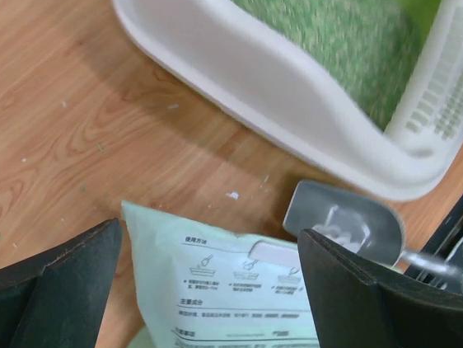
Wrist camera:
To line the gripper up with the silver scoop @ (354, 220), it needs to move 17cm to the right.
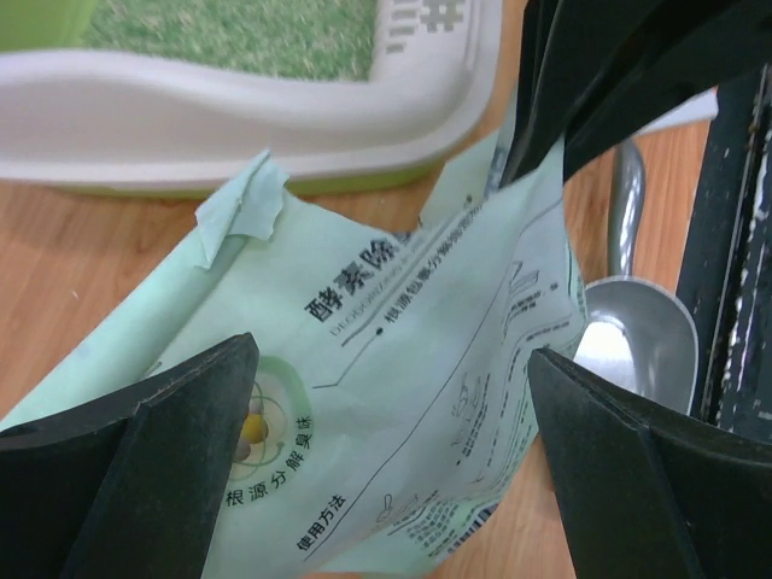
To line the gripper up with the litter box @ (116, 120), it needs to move 15cm to the left.
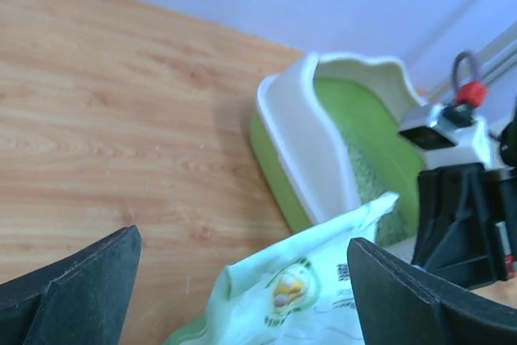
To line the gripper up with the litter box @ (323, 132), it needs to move 9cm to the right.
